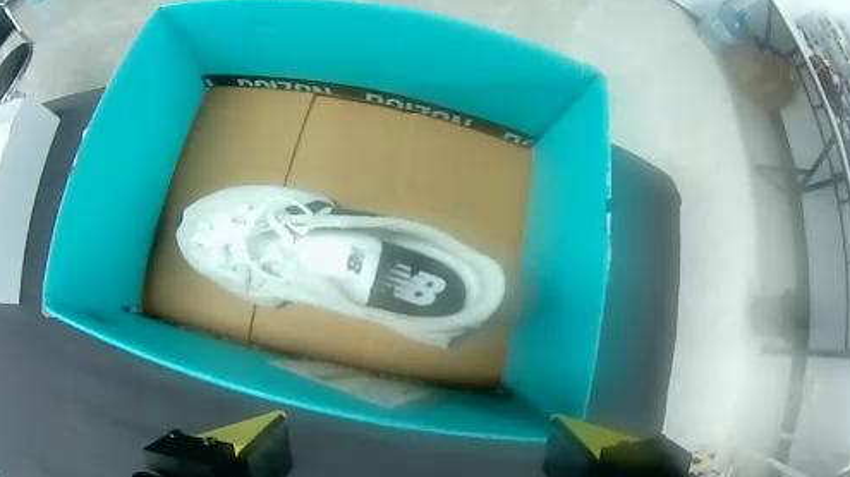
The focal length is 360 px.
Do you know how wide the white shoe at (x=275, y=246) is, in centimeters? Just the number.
7.3
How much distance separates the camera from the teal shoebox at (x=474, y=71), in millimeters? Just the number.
274
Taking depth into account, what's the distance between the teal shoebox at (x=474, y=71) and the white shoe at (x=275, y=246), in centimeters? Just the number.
22.2
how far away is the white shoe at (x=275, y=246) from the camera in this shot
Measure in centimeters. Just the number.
25.5
